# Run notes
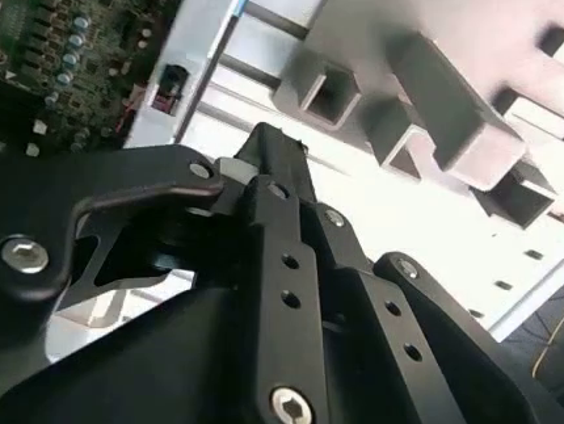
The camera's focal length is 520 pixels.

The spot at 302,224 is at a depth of 13.1 centimeters.
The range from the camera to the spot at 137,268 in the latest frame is 10.9 centimeters.
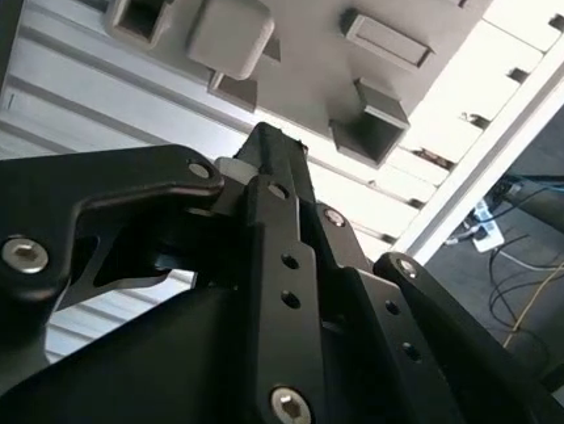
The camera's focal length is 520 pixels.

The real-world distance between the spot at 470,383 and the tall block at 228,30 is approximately 14.8 centimeters.
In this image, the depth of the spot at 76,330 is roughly 49.2 centimeters.
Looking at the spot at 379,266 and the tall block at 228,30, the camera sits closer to the spot at 379,266.
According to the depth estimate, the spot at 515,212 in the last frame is 141.3 centimeters from the camera.
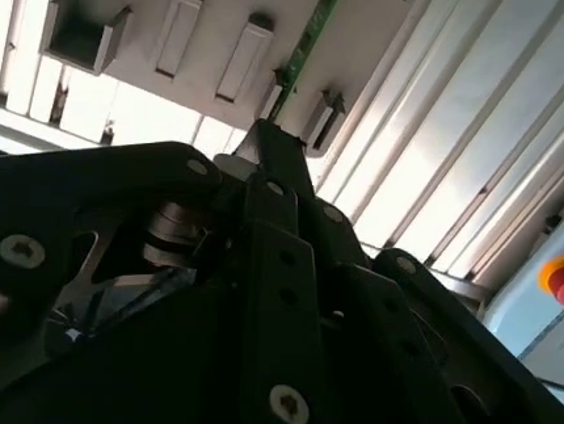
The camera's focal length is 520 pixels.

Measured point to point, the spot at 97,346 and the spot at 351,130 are 32.5 centimeters apart.
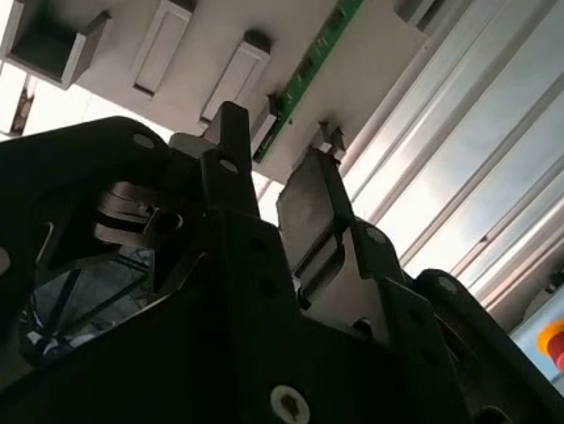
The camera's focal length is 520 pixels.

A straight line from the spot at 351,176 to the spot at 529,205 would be 12.1 centimeters long.
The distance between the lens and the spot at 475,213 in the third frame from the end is 141.8 centimeters.
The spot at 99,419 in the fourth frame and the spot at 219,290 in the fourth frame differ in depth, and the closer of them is the spot at 99,419 in the fourth frame.
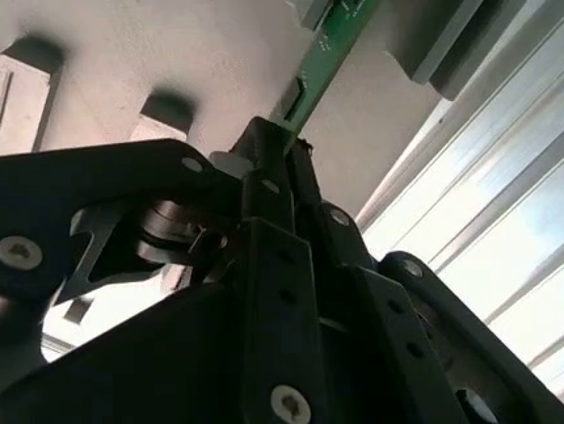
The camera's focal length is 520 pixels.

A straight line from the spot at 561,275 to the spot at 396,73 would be 12.5 centimeters long.
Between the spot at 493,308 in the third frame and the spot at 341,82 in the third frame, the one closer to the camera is the spot at 341,82 in the third frame.
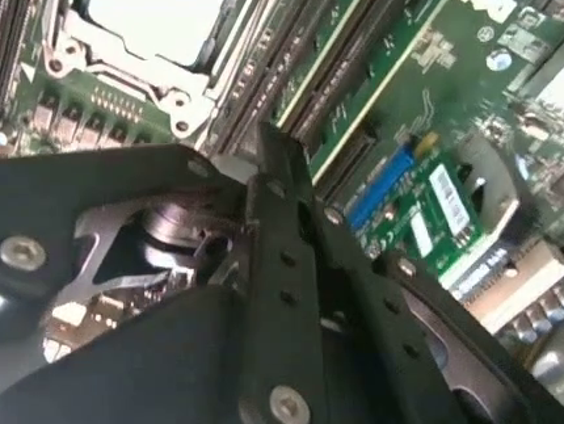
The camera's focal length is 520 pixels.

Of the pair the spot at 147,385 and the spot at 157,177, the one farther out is the spot at 157,177.
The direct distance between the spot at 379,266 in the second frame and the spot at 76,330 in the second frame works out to 44.0 centimeters.
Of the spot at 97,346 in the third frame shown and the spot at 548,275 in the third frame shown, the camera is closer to the spot at 97,346 in the third frame shown.
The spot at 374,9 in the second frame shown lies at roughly 32.6 centimeters from the camera.
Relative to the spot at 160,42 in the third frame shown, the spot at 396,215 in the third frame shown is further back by 10.2 centimeters.
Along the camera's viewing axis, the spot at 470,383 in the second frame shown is 10.5 centimeters out.
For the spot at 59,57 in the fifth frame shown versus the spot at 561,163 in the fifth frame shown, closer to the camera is the spot at 59,57 in the fifth frame shown.
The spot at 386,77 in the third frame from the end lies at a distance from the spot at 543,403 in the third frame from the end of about 22.8 centimeters.
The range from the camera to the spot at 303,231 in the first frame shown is 12.9 centimeters.
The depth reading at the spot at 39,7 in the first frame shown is 30.3 centimeters.
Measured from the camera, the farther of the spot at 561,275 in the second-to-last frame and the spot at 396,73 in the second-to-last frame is the spot at 561,275 in the second-to-last frame.
